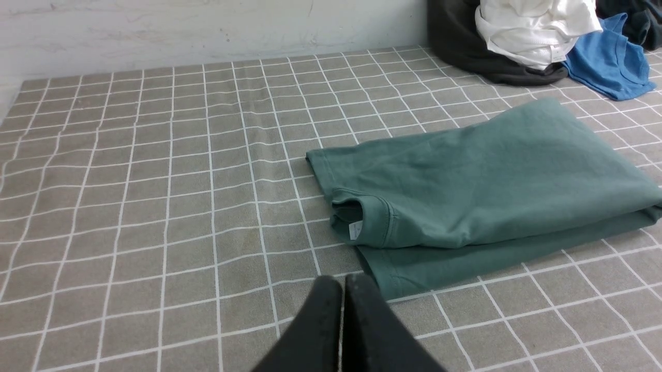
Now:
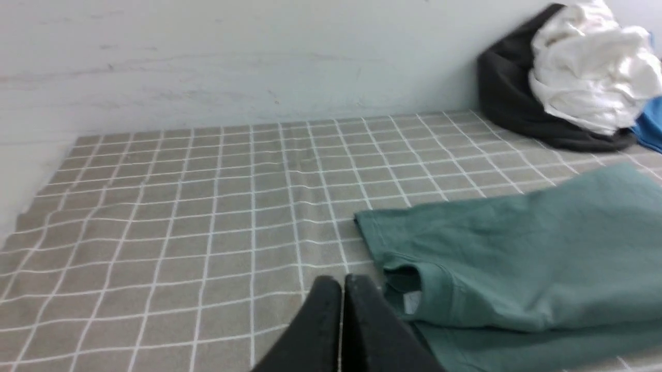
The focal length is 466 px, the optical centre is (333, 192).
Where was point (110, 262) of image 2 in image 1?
[74, 207]
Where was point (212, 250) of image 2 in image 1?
[172, 192]
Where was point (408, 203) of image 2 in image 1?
[356, 141]
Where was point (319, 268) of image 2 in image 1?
[274, 205]
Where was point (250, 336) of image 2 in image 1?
[214, 266]
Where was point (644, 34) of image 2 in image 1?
out of view
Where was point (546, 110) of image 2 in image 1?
[488, 47]
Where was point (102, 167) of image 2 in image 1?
[53, 113]
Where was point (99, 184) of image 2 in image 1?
[52, 130]
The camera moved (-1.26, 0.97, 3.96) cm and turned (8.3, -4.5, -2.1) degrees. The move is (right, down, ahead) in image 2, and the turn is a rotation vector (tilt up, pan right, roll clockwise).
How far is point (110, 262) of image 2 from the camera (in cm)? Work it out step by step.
Match in image 1: (74, 207)
Lens distortion: small
Without the rotation = (74, 207) rotated by (-8.3, 4.5, 2.1) degrees = (115, 265)
Shift in x = 115 - 110 = 5 px, too small to triangulate
Estimated depth ≈ 48.9 cm
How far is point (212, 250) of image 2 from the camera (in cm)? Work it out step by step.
Match in image 1: (172, 192)
Lens distortion: small
Without the rotation = (172, 192) rotated by (-8.3, 4.5, 2.1) degrees = (210, 254)
Shift in y = 254 - 250 = 4 px, too small to triangulate
Estimated depth ≈ 50.2 cm
